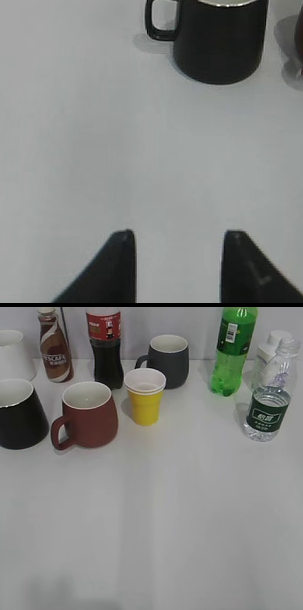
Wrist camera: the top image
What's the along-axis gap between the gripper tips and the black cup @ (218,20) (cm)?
29.9 centimeters
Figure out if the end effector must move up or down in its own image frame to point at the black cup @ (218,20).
up
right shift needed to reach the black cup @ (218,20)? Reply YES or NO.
YES
